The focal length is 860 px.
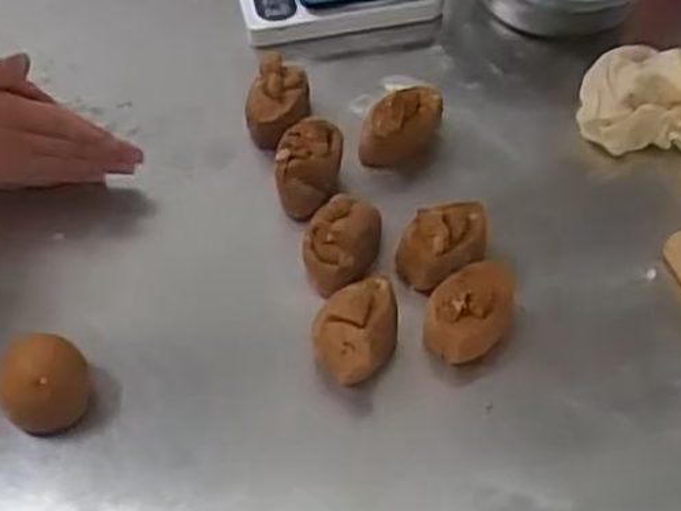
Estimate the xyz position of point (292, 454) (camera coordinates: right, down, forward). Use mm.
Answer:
(-28, 118, 517)

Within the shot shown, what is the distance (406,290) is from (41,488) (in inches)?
10.32

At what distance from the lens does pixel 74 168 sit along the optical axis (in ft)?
2.056

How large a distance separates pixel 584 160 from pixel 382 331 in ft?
0.807

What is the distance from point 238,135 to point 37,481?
0.969 ft

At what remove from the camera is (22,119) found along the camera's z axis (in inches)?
23.55

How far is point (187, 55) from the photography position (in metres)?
0.778

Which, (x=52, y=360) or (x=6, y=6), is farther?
(x=6, y=6)

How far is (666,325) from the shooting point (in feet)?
1.818

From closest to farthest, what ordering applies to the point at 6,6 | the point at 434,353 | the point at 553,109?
the point at 434,353 < the point at 553,109 < the point at 6,6

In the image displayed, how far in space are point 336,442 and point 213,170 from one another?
252 millimetres

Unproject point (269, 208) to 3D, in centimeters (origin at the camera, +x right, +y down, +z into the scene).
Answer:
(-5.6, -3.7, 68.5)

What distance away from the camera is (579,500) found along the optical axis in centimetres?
48.3

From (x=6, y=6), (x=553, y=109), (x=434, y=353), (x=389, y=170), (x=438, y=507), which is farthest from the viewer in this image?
(x=6, y=6)

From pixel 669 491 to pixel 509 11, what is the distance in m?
0.419

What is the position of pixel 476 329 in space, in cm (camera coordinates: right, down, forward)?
(8.3, 4.5, 52.6)

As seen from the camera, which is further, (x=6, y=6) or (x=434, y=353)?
(x=6, y=6)

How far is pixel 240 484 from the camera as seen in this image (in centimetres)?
50.4

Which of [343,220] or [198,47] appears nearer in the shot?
[343,220]

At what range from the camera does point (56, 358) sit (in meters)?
0.502

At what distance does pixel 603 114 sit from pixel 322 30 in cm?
24.6

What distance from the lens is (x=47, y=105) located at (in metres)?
0.599

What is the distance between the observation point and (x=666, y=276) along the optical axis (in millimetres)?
577
